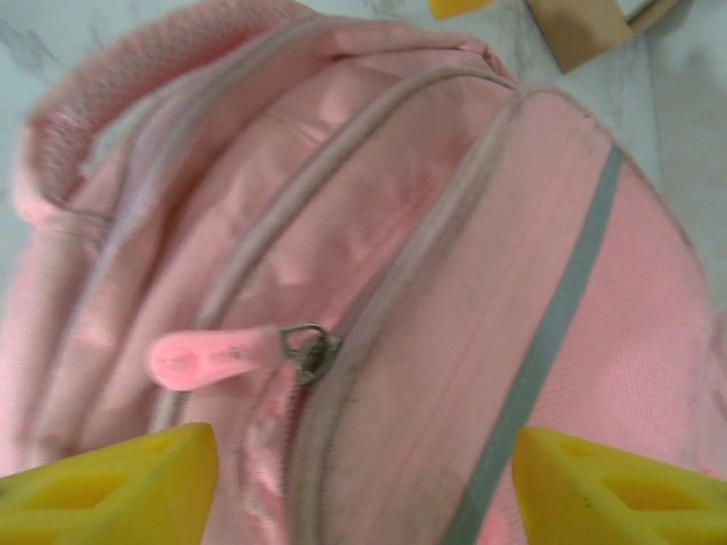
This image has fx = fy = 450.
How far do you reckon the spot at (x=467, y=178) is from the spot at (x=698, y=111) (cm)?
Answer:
Approximately 41.9 cm
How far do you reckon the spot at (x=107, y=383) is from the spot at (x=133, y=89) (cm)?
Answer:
Approximately 9.2 cm
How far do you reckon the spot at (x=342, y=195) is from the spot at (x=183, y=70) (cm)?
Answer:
Approximately 7.3 cm
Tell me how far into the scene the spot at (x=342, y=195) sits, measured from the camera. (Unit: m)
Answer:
Approximately 0.139 m
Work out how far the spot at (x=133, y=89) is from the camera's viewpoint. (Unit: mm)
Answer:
Approximately 143 mm
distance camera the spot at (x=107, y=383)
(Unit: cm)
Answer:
Approximately 11.9 cm
